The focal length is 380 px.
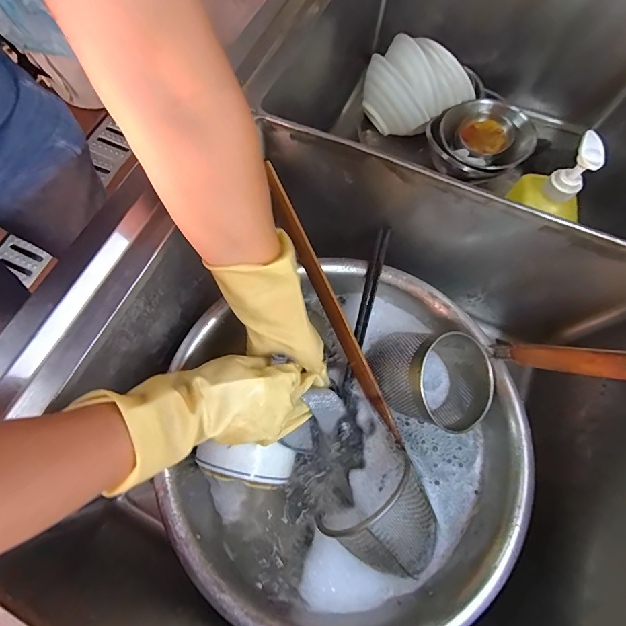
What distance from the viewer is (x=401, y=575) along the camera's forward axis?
17.81 inches

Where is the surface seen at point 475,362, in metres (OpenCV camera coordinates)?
(0.207, 0.061, 0.507)

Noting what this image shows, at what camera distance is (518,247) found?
468 mm

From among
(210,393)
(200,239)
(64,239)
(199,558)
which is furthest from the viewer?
(64,239)

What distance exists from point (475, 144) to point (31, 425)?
0.733 m

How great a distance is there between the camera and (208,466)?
465 mm

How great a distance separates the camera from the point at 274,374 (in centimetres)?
40.6

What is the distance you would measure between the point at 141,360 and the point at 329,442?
0.268 metres

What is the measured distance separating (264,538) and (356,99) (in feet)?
2.783

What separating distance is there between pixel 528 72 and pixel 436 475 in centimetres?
82.2

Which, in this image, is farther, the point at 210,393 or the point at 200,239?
the point at 210,393

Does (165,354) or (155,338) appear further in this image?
(165,354)

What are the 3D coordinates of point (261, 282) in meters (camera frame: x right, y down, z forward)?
(-0.052, -0.032, 0.371)

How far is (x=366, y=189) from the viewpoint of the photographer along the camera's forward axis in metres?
0.496

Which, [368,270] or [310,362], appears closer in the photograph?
[310,362]

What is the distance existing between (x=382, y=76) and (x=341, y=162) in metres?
0.312

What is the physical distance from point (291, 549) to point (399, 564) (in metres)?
0.126

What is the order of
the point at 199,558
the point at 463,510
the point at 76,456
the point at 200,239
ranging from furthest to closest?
the point at 463,510, the point at 199,558, the point at 200,239, the point at 76,456

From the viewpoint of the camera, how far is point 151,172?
29.3 centimetres

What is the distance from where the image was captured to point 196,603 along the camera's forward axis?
0.406 metres

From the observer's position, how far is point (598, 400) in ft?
1.576

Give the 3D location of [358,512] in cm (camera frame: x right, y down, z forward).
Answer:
(5.3, 24.5, 48.9)

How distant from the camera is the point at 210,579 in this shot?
406mm
